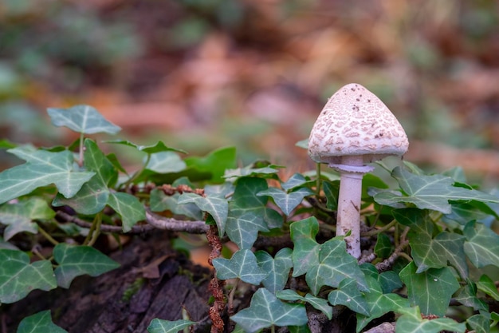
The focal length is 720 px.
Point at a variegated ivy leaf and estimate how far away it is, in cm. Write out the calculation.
Location: (322, 258)
Opposite edges: (291, 231), (366, 290)
Span in pixels = sqrt((366 - 291)^2 + (290 - 231)^2) = 95 px
Real span: about 5.2 cm
Depth = focal length * real span / span in pixels = 720 * 5.2 / 95 = 39.4 cm
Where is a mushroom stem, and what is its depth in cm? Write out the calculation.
Location: (350, 200)
Opposite edges: (350, 254), (351, 156)
Span in pixels = sqrt((351 - 350)^2 + (254 - 156)^2) = 98 px
Real span: about 5.7 cm
Depth = focal length * real span / span in pixels = 720 * 5.7 / 98 = 41.9 cm
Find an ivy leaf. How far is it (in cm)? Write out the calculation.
Location: (147, 148)
Opposite edges: (104, 141), (186, 152)
Span in pixels = sqrt((186 - 104)^2 + (152 - 141)^2) = 83 px
Real span: about 5.2 cm
Depth = focal length * real span / span in pixels = 720 * 5.2 / 83 = 45.1 cm
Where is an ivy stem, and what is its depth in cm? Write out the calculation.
Location: (232, 297)
Opposite edges: (229, 315), (236, 278)
Span in pixels = sqrt((236 - 229)^2 + (315 - 278)^2) = 38 px
Real span: about 2.1 cm
Depth = focal length * real span / span in pixels = 720 * 2.1 / 38 = 39.8 cm
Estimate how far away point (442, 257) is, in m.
0.407
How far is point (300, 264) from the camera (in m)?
0.390
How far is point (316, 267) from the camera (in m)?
0.388
